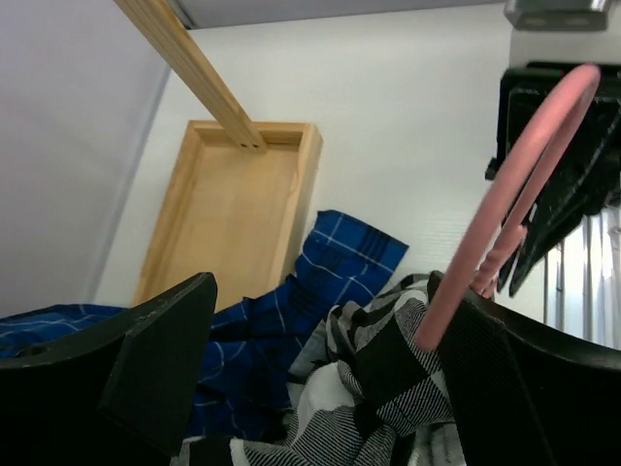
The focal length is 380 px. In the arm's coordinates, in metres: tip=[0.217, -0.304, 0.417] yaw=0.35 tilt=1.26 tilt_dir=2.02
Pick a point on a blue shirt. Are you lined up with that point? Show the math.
Blue shirt: at (335, 272)
Spot straight below the gripper: (410, 351)
Gap right in the picture ≈ -0.097 m
Gap up in the picture ≈ 0.113 m
Picture right, in the arm's axes = (cos(yaw), sin(yaw)) = (cos(0.35), sin(0.35)) = (0.939, 0.343)
Picture up, in the arm's axes = (-sin(yaw), cos(yaw)) = (-0.343, 0.939)
Move = gap right × picture right + gap up × picture up = -0.097 × (0.939, 0.343) + 0.113 × (-0.343, 0.939) = (-0.130, 0.073) m
New position = tip + move = (0.217, -0.304) + (-0.130, 0.073) = (0.087, -0.231) m
Length of the move = √((-0.130)² + 0.073²) = 0.149 m
Lined up (within 0.02 m)? 0.149 ≥ 0.02, so no
